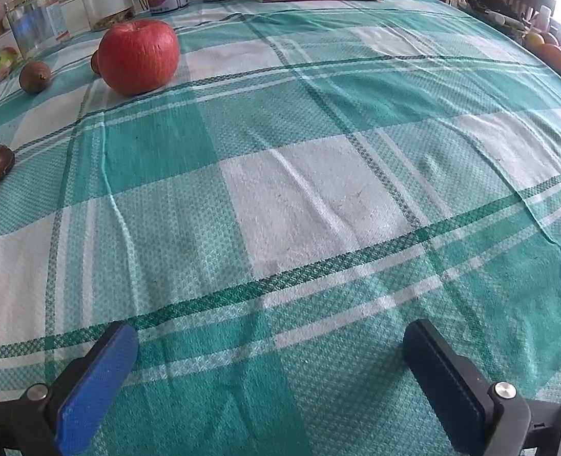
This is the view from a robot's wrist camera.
### In terms of distance from the camera, does the surface at (x=18, y=264) exceed the surface at (x=168, y=454)?
yes

### How far does the camera sit from the surface at (x=171, y=451)?
roughly 8.5 centimetres

### How far off is the surface at (x=302, y=295) from whoever took this picture?
roughly 12.2 centimetres

### Could you check if the surface at (x=242, y=387) is closer to the camera than 5 centimetres?
no

